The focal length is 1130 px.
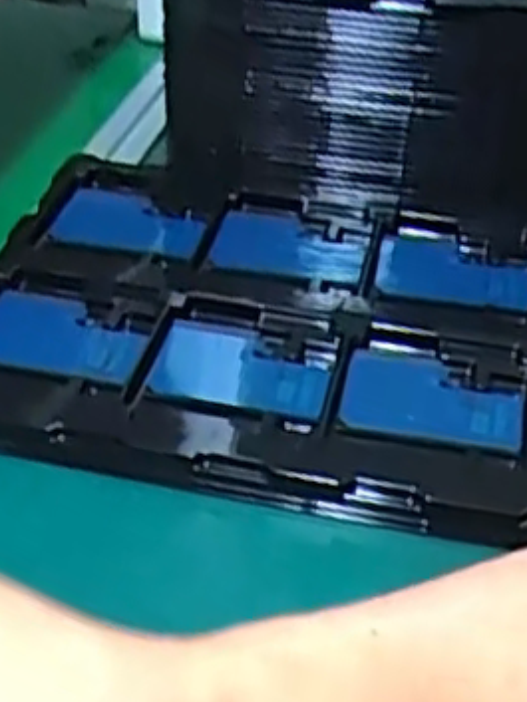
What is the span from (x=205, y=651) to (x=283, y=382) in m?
0.333

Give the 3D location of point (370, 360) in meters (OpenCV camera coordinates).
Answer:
(0.057, 0.006, 0.606)

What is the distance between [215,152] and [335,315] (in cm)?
19.2

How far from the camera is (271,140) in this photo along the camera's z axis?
759 millimetres

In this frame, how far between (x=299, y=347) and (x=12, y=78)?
570 mm

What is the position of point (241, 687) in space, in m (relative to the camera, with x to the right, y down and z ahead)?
(-0.005, 0.076, 0.250)

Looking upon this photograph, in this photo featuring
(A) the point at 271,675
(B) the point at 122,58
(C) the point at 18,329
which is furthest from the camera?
(B) the point at 122,58

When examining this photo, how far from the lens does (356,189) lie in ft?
2.519

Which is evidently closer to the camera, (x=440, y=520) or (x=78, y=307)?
(x=440, y=520)

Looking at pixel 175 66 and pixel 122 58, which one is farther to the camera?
pixel 122 58

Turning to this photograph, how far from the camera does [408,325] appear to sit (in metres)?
0.627

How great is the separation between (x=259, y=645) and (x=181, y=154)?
21.54 inches

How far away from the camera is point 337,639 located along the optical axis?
0.275m

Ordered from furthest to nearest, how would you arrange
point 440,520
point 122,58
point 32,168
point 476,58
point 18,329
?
point 32,168
point 122,58
point 476,58
point 18,329
point 440,520

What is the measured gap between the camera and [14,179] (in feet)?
3.791

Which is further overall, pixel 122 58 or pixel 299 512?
pixel 122 58

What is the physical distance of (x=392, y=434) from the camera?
55.2 centimetres

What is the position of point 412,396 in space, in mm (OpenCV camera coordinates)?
(76, 23, 572)

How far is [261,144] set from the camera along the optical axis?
759mm

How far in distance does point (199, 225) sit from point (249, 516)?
0.245 m

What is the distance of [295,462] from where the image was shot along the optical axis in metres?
0.514

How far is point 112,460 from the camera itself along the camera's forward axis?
52.4 centimetres

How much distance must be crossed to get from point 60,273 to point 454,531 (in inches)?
10.92
